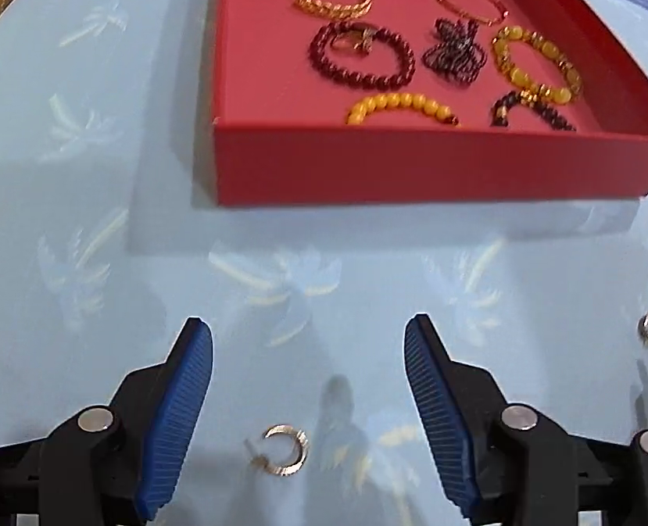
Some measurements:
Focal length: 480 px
1. Can you see whether the spot at pixel (129, 453) or the spot at pixel (371, 126) is farther from the camera?
the spot at pixel (371, 126)
2. Can you see whether the spot at pixel (200, 361) or the spot at pixel (54, 459) is farther from the camera?
the spot at pixel (200, 361)
3. Can you see whether the spot at pixel (177, 119) or the spot at pixel (241, 291) is farther from the camera?
the spot at pixel (177, 119)
